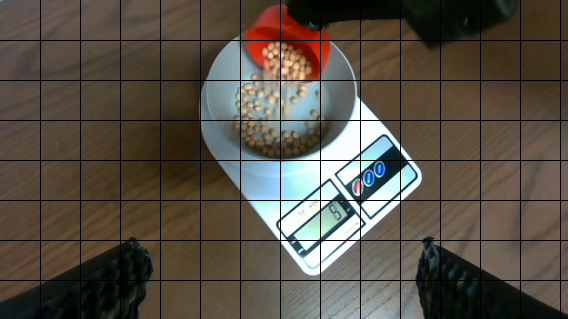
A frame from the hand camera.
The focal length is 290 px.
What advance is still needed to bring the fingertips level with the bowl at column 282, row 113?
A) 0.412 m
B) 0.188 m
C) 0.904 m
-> B
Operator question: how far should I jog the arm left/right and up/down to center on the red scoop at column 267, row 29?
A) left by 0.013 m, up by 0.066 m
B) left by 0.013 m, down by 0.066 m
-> A
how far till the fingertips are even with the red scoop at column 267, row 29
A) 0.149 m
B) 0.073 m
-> A
